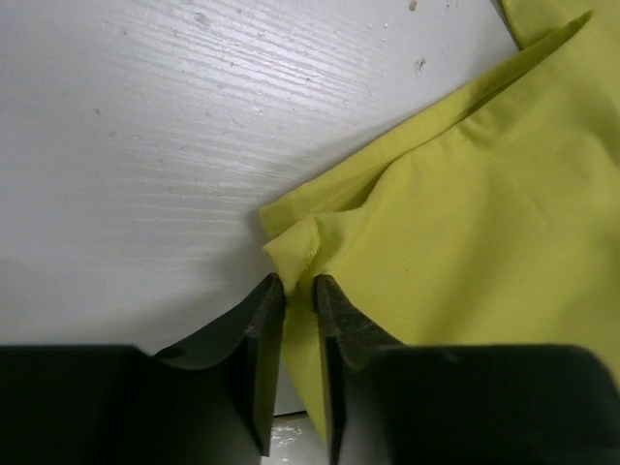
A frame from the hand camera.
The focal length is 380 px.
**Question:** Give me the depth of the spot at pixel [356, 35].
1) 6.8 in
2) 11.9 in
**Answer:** 1) 6.8 in

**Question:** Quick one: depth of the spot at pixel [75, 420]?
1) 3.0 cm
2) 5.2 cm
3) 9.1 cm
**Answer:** 1) 3.0 cm

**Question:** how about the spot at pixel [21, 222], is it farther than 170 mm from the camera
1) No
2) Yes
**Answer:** 1) No

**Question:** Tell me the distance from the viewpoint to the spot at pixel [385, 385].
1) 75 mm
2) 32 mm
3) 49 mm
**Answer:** 2) 32 mm

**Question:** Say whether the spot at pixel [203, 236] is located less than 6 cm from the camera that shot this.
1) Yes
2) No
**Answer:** 2) No

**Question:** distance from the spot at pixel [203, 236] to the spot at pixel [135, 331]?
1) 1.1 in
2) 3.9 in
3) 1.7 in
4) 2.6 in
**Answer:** 3) 1.7 in

